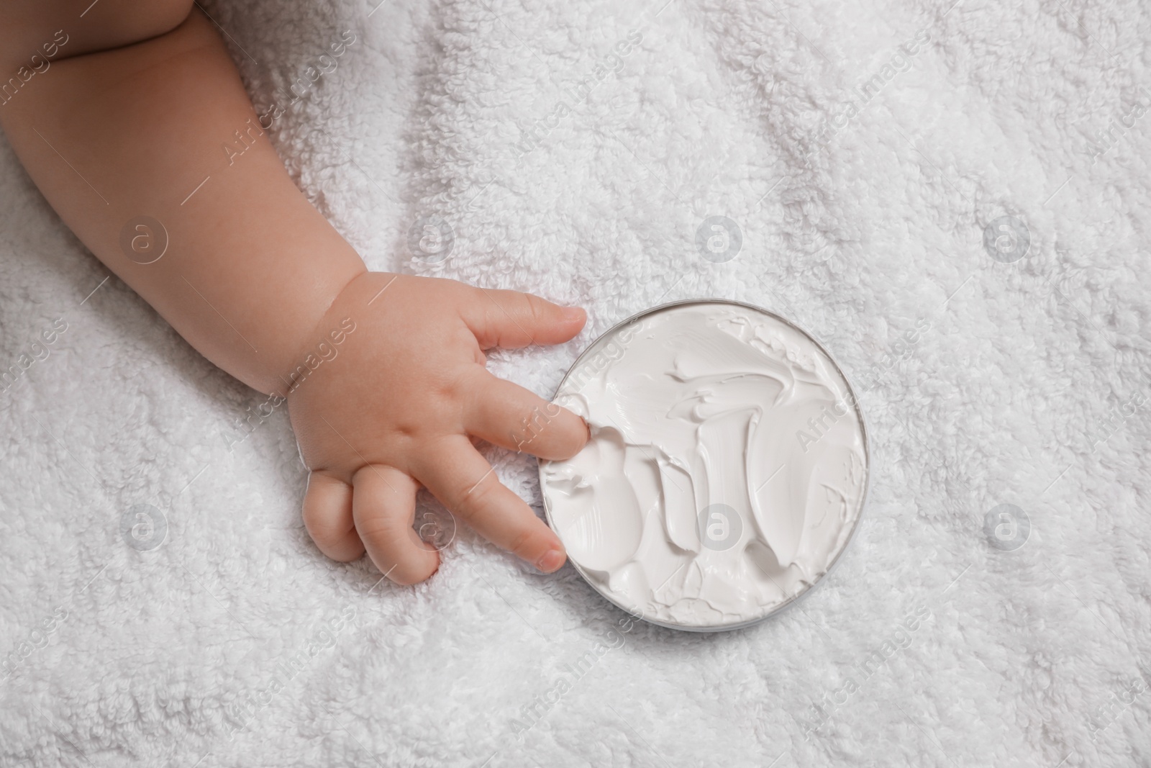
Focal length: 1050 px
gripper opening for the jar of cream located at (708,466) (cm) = 8
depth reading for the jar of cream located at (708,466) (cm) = 25
